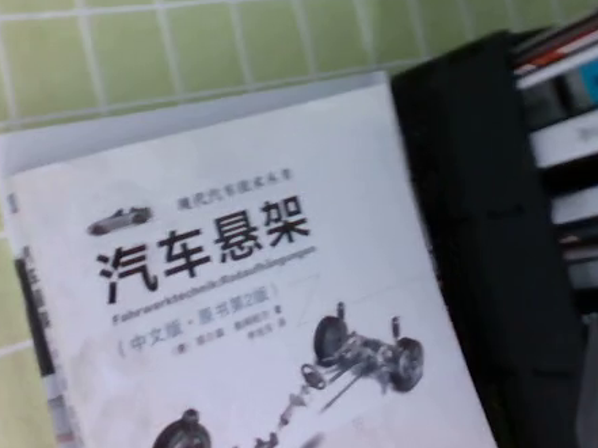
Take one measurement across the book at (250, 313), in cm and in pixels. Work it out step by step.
True size ≈ 19.4 cm
Opposite edges: (54, 359), (432, 272)
Apparent size = √((432 − 54)² + (359 − 272)²) = 388 px
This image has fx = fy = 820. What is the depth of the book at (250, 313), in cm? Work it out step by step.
Depth = focal length × true size / apparent size = 820 × 19.4 / 388 = 41.0 cm
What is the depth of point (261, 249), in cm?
39.2
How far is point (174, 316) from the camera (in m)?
0.36
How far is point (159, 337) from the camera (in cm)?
36.0
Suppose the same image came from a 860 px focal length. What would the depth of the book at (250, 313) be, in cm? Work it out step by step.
Depth = focal length × true size / apparent size = 860 × 19.4 / 388 = 43.0 cm
